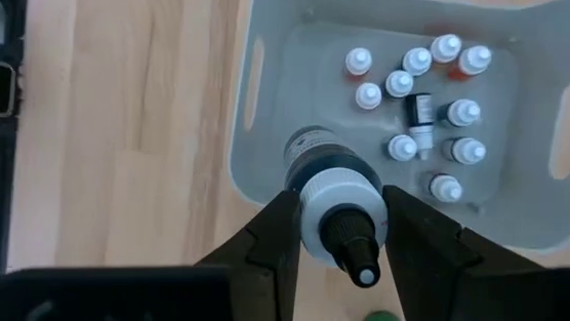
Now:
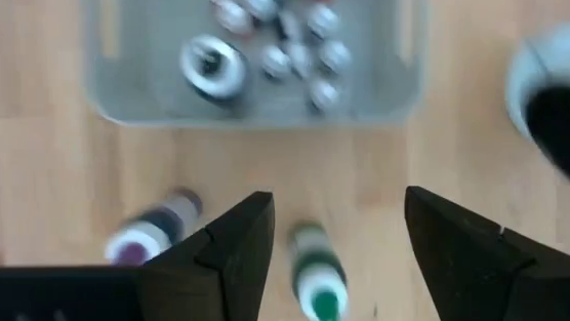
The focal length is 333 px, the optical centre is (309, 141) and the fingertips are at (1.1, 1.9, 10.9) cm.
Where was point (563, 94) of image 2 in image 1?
out of view
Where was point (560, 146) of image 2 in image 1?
out of view
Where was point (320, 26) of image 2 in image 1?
[457, 116]
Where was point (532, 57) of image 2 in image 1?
out of view
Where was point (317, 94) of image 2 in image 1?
[439, 187]
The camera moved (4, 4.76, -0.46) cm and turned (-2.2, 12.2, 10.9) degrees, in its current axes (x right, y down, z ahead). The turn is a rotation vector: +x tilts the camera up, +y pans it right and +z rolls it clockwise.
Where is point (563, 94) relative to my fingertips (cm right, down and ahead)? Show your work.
Same point in image 1: out of view, so can't triangulate
Estimated depth ≈ 20.2 cm
Right of the camera ≈ 15.6 cm
Down from the camera ≈ -2.9 cm
Offset = (right, down, depth) - fingertips = (15.6, -2.9, 20.2) - (1.1, 1.9, 10.9) = (14.5, -4.8, 9.3) cm
Would closing now pinch that exact spot? no
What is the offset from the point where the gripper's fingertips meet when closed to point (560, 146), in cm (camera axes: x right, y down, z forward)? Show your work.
Same point in image 1: out of view, so can't triangulate
Estimated depth ≈ 23.2 cm
Right of the camera ≈ 17.7 cm
Down from the camera ≈ 0.3 cm
Offset = (right, down, depth) - fingertips = (17.7, 0.3, 23.2) - (1.1, 1.9, 10.9) = (16.6, -1.6, 12.3) cm
Would closing now pinch that exact spot? no
